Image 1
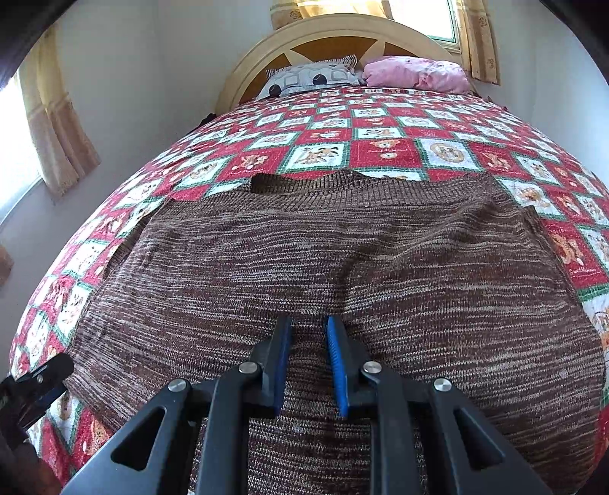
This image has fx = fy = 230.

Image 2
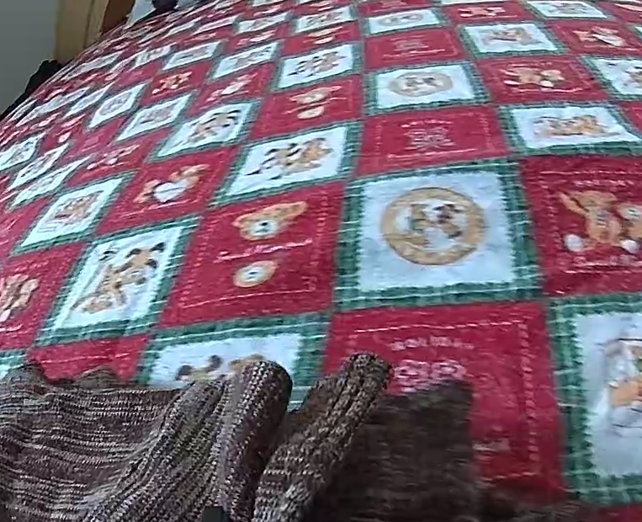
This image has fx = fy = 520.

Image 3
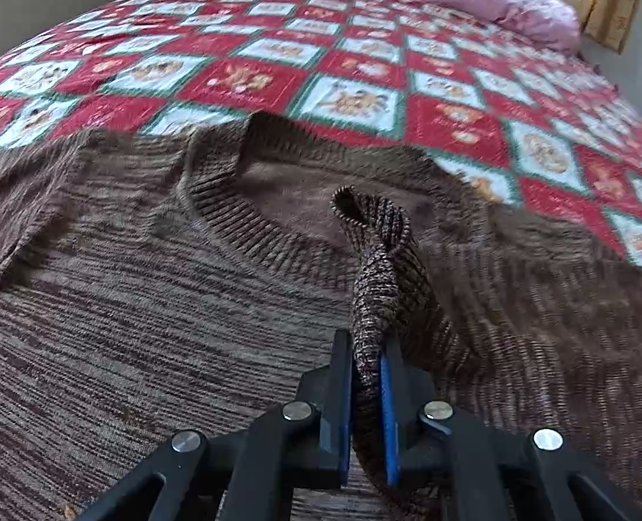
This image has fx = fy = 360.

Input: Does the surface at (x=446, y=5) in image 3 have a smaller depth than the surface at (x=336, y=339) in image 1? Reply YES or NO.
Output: NO
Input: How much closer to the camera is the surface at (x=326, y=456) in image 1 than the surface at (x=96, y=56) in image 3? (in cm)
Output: 24.9 centimetres
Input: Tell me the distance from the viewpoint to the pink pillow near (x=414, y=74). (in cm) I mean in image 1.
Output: 78.1 centimetres
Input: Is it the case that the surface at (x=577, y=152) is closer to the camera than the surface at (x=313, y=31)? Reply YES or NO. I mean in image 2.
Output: YES
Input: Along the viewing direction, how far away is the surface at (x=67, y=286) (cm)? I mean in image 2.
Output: 30.9 centimetres
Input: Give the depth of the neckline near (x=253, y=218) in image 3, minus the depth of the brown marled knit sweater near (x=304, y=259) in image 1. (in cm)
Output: 2.7 centimetres
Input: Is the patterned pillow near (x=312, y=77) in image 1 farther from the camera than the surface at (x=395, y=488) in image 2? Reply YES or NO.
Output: YES
